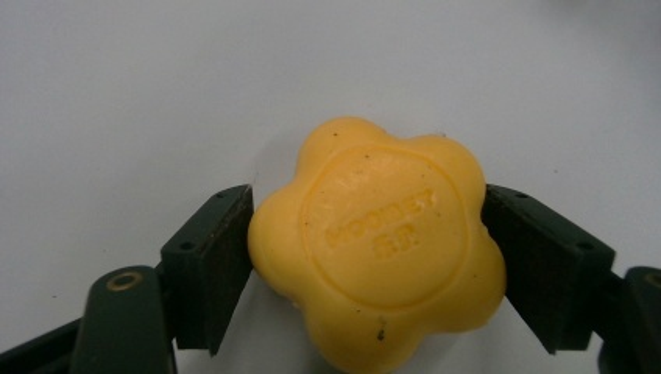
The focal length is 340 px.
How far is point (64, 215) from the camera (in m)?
0.11
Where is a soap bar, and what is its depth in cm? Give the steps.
Position in the image: (373, 246)
Opposite edges: (275, 289), (483, 183)
Apparent size = √((483 − 275)² + (289 − 183)²) = 233 px
Real size ≈ 5.1 cm
Distance = focal length × real size ÷ apparent size = 340 × 5.1 ÷ 233 = 7.4 cm
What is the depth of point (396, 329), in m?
0.07
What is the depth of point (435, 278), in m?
0.08
